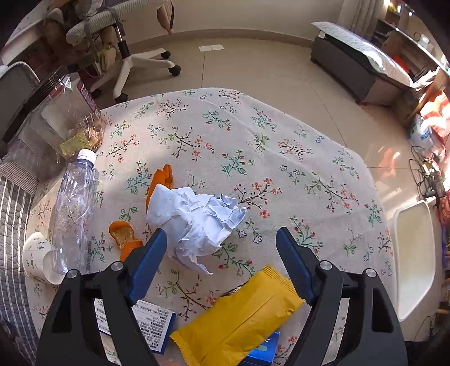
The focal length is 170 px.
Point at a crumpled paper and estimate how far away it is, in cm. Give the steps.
Pixel: (194, 220)
Endpoints: (151, 197), (224, 240)
Size in the image = sqrt((224 - 151)^2 + (240 - 197)^2) = 85 px
Real size ≈ 7.1 cm
Depth = focal length * real size / size in the image = 170 * 7.1 / 85 = 14.2 cm
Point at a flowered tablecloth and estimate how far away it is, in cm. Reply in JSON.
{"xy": [281, 141], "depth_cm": 25.4}
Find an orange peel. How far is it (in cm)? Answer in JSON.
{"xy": [124, 236], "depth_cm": 17.1}
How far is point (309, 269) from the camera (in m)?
0.07
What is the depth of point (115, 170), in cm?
21.9
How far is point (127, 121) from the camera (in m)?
0.26
